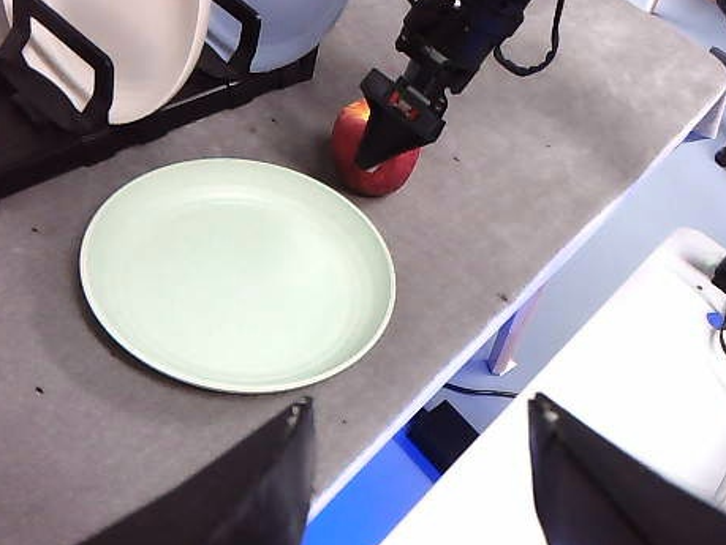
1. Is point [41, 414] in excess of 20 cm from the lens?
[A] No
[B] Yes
[B]
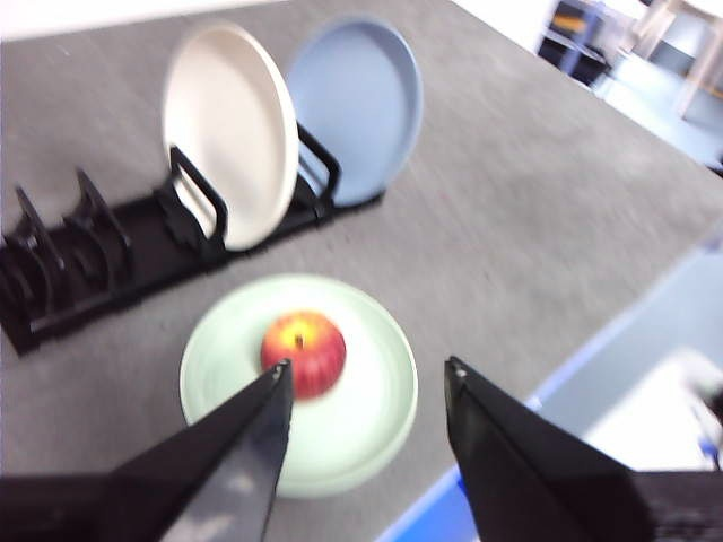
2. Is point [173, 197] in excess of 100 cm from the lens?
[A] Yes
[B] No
[B]
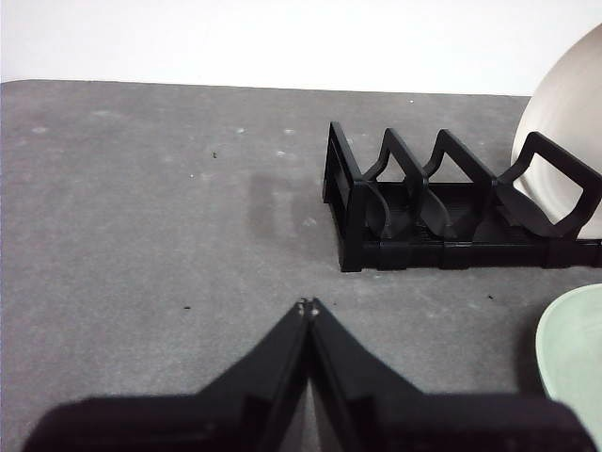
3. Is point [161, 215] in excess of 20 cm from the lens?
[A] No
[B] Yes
[B]
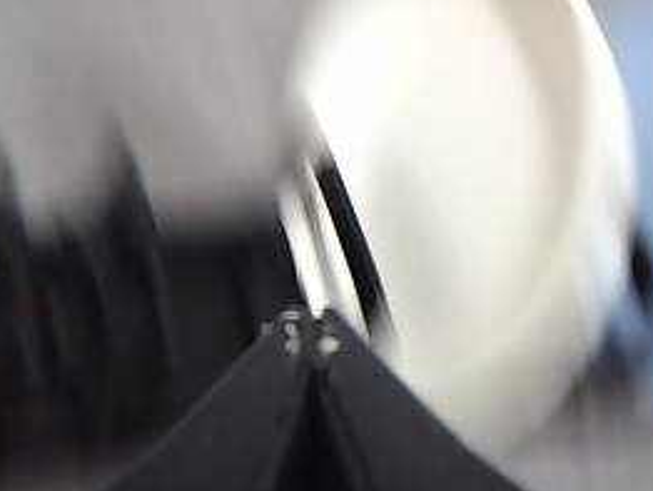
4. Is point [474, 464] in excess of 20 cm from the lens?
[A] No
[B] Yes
[A]
